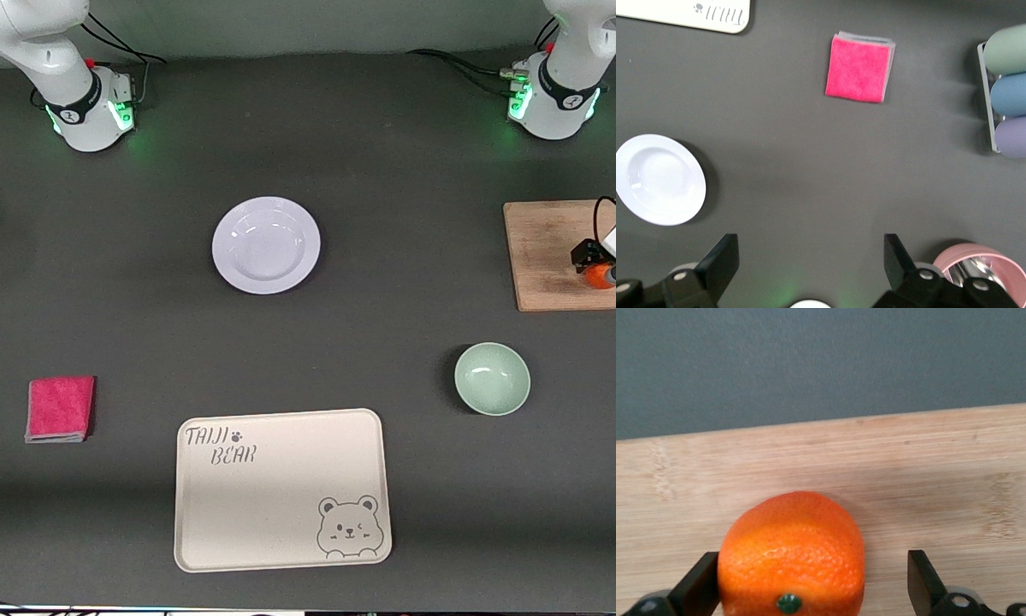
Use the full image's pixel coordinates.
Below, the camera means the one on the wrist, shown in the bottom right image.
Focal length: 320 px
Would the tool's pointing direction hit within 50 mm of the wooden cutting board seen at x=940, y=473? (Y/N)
N.

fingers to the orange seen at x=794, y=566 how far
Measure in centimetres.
5.0

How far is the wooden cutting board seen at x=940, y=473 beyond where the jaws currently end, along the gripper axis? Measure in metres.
0.009

